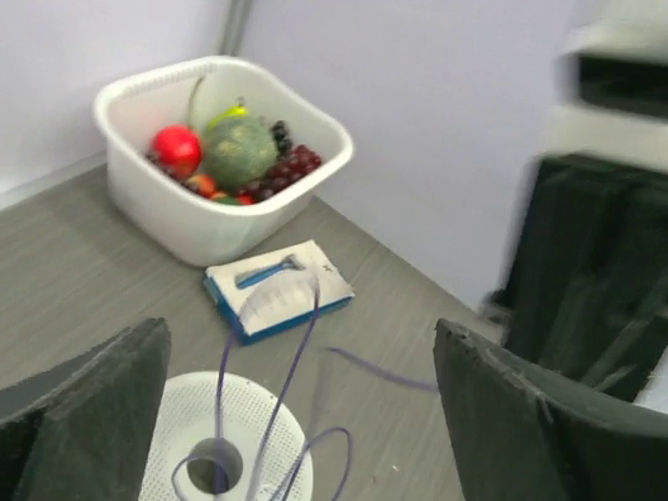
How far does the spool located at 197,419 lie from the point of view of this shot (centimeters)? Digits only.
48.6
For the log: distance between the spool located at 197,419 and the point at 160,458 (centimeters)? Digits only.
5.3
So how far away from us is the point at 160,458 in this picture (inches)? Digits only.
17.6
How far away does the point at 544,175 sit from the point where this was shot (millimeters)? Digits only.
196
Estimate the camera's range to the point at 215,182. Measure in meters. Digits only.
0.765
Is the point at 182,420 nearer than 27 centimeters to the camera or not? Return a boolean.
false
